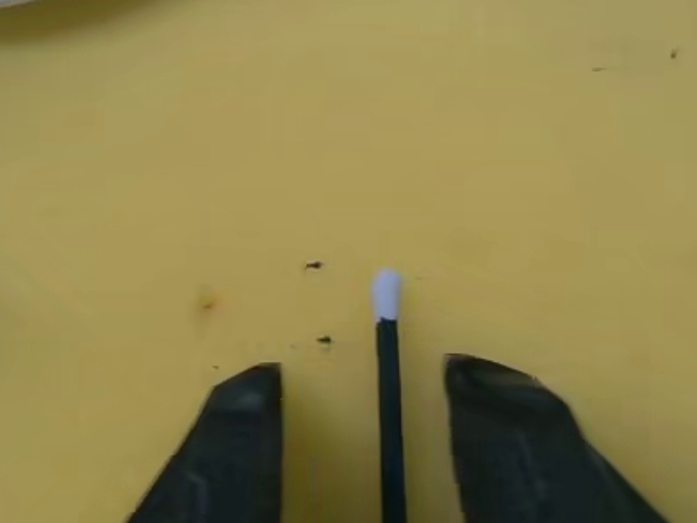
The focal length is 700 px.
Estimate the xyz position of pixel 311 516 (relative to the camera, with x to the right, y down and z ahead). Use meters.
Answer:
(-0.005, 0.035, 0.092)

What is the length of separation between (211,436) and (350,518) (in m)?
0.026

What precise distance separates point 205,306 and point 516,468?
59 mm

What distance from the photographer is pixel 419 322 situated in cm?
10.7

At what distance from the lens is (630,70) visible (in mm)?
133

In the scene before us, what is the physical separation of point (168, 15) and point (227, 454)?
0.365 feet

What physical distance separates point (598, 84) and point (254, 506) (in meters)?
0.102

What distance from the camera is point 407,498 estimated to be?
0.093 metres

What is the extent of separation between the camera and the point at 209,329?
109 millimetres

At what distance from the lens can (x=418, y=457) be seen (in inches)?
3.77

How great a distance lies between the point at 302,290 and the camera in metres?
0.112

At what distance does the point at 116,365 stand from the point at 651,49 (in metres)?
0.113

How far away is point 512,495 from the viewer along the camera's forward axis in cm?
6.9

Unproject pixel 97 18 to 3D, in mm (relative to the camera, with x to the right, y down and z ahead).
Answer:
(-56, -54, 153)

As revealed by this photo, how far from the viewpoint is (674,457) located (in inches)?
3.67

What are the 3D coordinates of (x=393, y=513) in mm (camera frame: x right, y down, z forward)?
(6, 34, 92)

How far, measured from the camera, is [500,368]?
99 millimetres
